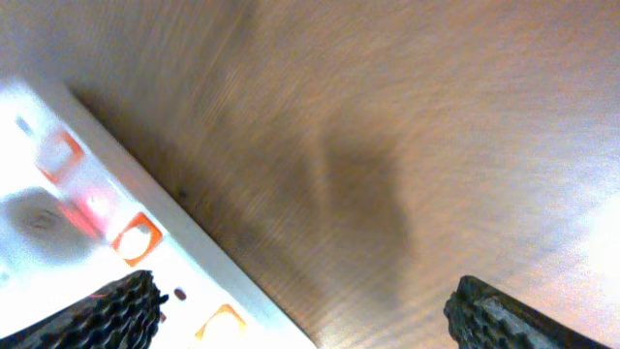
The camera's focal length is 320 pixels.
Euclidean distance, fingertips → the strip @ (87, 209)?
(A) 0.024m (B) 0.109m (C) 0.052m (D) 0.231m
(B)

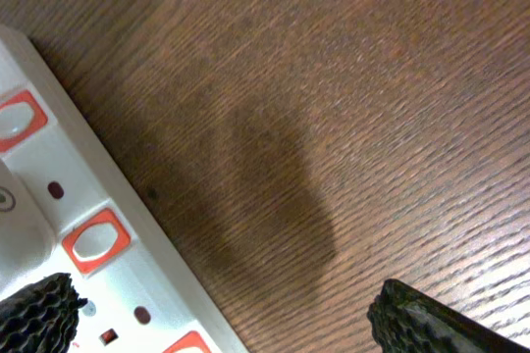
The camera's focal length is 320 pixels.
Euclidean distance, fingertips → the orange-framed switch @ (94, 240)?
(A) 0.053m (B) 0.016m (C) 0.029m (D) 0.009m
(A)

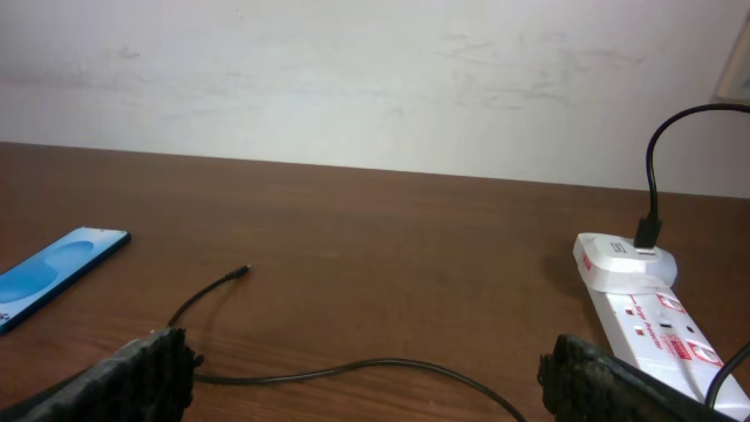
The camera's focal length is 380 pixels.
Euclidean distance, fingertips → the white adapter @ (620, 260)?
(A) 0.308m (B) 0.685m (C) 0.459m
(A)

